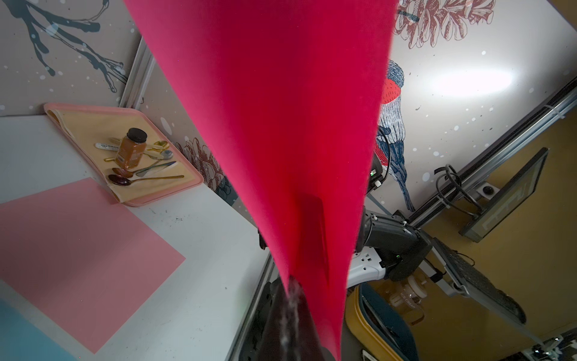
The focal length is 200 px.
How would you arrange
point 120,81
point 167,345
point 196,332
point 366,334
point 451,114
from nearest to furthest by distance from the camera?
point 167,345
point 196,332
point 451,114
point 366,334
point 120,81

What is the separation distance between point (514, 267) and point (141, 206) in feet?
3.838

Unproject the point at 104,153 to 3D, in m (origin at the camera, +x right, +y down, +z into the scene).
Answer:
(-0.501, -0.059, 0.554)

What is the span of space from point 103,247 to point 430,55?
2.893ft

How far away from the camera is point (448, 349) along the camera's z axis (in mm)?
800

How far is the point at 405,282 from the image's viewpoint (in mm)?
760

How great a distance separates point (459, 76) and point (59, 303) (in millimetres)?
959

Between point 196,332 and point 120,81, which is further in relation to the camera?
point 120,81

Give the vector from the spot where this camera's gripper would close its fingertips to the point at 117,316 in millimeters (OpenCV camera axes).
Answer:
(-297, 180, 259)

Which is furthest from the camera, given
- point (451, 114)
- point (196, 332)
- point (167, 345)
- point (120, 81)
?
point (120, 81)

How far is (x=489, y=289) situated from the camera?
0.577 m

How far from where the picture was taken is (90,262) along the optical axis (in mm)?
381

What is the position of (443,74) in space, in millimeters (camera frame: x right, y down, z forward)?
(422, -258, 546)

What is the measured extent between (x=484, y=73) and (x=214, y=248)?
84.8 centimetres

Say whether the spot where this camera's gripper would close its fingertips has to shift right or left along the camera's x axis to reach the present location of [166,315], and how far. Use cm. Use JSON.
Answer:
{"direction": "left", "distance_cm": 23.8}

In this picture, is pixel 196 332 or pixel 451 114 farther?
pixel 451 114

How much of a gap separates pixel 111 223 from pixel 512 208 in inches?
42.80

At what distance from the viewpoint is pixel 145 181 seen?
578 millimetres

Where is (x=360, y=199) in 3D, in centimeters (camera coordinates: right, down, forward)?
(3.6, 1.1, 9.9)

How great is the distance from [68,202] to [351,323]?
80.9 centimetres

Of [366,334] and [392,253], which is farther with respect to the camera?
[366,334]

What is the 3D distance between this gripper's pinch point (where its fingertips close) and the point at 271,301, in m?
0.492

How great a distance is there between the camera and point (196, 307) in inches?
17.45

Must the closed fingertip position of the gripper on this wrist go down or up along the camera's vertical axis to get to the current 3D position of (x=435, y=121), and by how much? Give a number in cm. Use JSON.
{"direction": "up", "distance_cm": 19.9}

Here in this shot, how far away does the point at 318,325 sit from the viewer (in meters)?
0.109

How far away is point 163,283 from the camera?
43.3cm

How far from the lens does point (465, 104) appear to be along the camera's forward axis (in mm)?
556
